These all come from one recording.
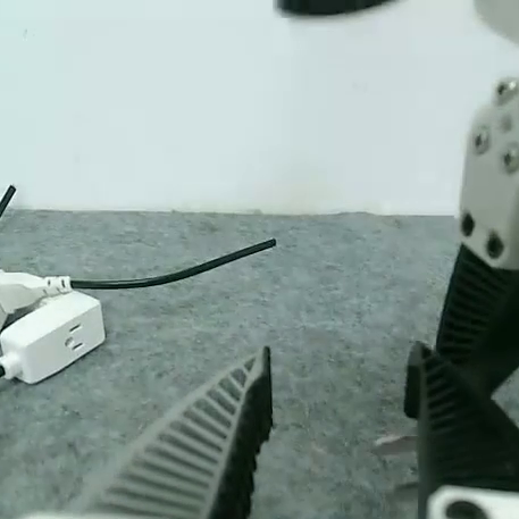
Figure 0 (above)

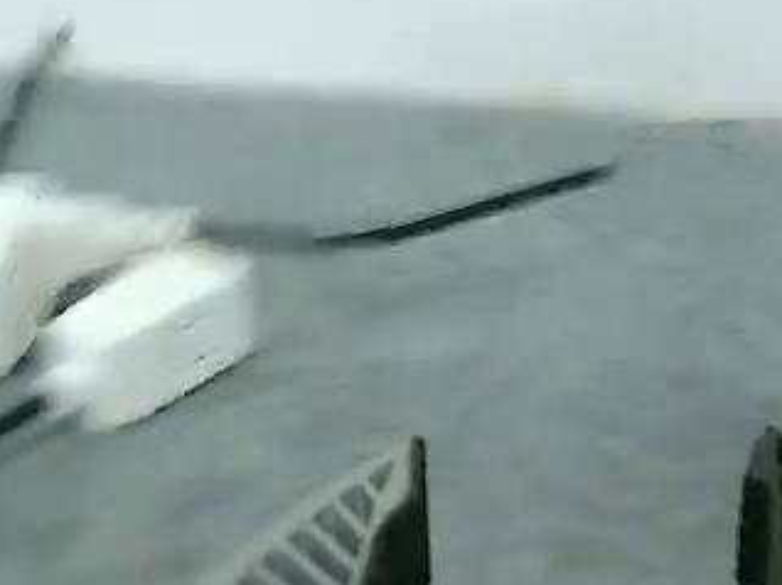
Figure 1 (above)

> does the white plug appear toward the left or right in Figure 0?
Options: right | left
left
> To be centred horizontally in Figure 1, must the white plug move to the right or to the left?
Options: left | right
right
